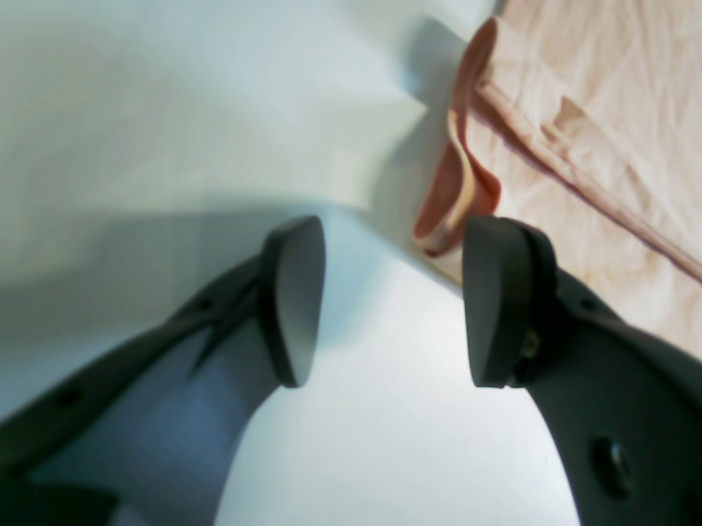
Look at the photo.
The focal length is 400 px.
(1) In this image, is the spot at (409, 150) over 360 mm away from the camera?
Options: Yes | No
Solution: No
(2) What is the direct line distance between the spot at (564, 67) and the spot at (685, 198)?
Options: 47 mm | 71 mm | 109 mm | 31 mm
Solution: 109 mm
(3) Can you tell how far the spot at (461, 356) is from the camera?
Options: 153 mm | 41 mm | 79 mm | 295 mm
Solution: 153 mm
(4) What is the depth value of the spot at (611, 35)?
Options: 182 mm | 358 mm
Solution: 182 mm
(5) How far from the camera would you say the spot at (444, 135) is?
Options: 153 mm | 331 mm
Solution: 153 mm
